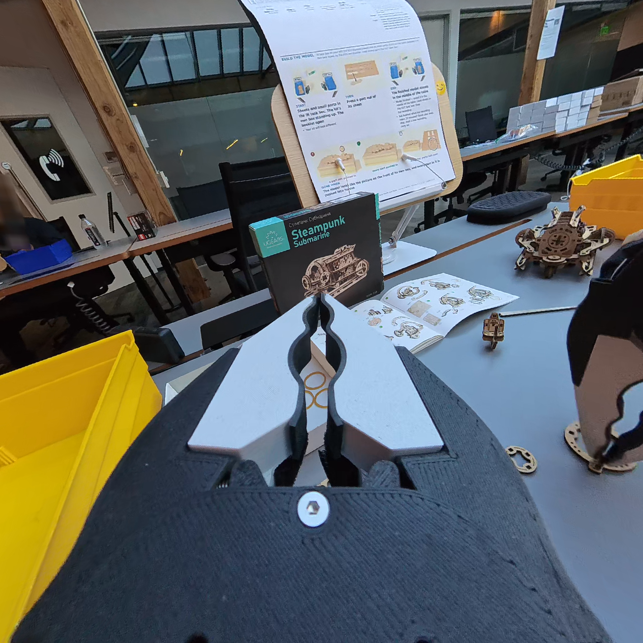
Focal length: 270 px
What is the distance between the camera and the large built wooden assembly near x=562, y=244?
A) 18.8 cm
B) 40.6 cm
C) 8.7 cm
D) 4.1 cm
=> B
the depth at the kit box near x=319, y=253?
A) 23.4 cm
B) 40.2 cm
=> B
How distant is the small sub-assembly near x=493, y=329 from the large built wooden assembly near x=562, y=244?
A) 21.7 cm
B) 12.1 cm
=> A
